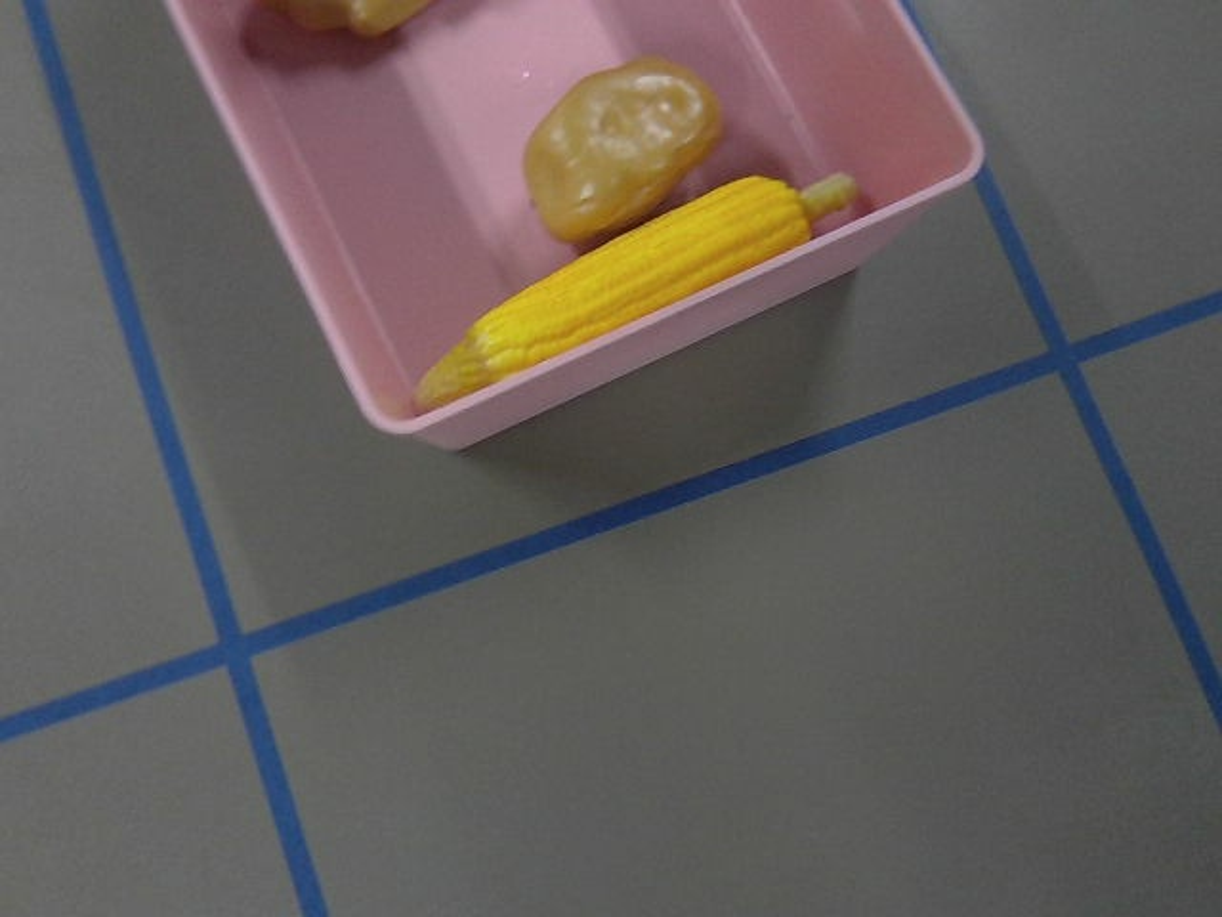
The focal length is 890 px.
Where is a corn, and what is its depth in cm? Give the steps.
Pixel: (749, 220)
Opposite edges: (429, 369), (845, 176)
Span in the image = sqrt((845 - 429)^2 + (369 - 176)^2) = 459 px
True span ≈ 20.0 cm
Distance = focal length * true span / span in the image = 890 * 20.0 / 459 = 38.8 cm
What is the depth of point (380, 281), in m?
0.408
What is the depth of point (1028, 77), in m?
0.439
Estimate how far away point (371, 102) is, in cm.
42.1
